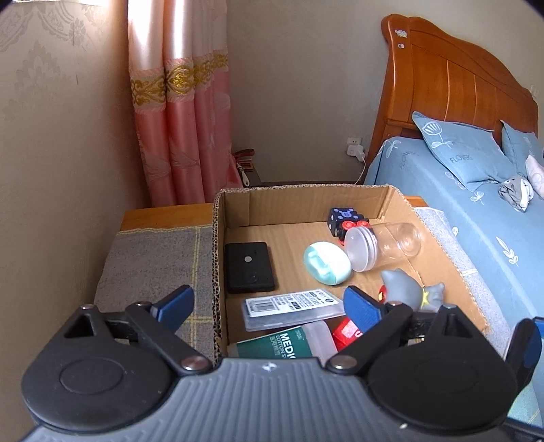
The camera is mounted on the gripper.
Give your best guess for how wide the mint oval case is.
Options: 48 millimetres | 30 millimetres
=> 48 millimetres
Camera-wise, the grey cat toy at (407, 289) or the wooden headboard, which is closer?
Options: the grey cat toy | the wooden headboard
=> the grey cat toy
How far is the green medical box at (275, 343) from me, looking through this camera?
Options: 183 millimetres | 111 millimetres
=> 183 millimetres
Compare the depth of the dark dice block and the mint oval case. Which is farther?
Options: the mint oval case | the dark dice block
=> the dark dice block
